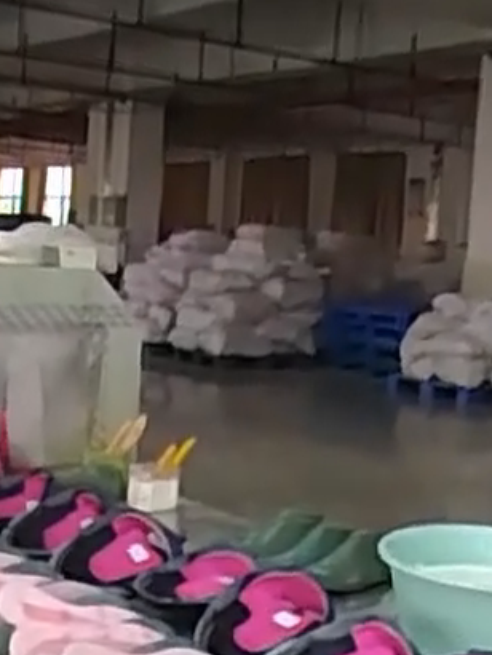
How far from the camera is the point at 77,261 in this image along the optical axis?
2448 mm

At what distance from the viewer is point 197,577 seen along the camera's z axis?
1748 mm

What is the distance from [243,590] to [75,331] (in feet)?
2.942

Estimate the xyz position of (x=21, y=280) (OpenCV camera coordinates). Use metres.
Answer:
(-0.470, -0.098, 2.336)

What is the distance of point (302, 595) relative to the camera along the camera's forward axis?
5.270 feet

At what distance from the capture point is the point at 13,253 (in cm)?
233.3

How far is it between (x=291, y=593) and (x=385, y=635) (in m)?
0.234

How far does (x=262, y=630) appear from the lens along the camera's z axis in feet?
5.162

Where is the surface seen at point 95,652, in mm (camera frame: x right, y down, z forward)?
(-178, 381, 1319)

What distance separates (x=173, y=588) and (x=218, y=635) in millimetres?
174

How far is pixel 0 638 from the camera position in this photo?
4.727 ft

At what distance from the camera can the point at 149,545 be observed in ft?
6.231

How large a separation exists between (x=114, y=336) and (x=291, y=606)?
1051mm

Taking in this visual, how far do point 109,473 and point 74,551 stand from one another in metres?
0.596

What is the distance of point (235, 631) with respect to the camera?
1551mm

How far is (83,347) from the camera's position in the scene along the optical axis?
2374 mm

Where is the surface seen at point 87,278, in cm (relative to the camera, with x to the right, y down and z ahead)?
(-34.1, -10.4, 239.8)
